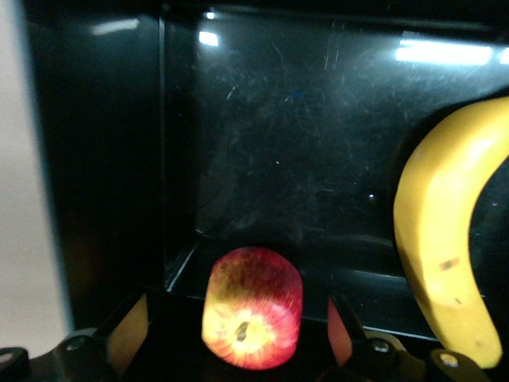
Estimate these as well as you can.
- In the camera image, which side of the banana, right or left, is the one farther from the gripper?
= right
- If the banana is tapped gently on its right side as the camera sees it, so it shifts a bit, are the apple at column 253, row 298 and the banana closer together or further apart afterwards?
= closer together
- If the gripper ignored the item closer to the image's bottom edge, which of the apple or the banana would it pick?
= the banana
